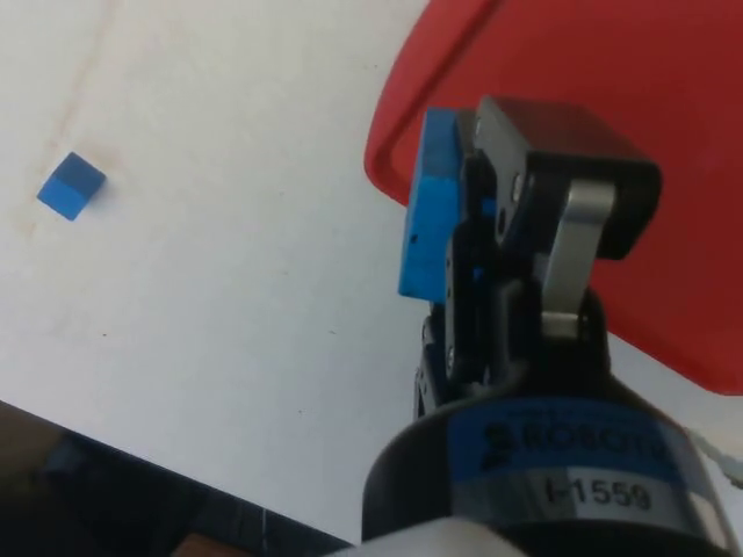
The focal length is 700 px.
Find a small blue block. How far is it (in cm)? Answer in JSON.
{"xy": [76, 180], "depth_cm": 48.5}
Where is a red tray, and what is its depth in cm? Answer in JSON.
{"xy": [651, 64], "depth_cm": 40.0}
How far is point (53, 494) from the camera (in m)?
1.558
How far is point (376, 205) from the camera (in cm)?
49.3
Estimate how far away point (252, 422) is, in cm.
67.9
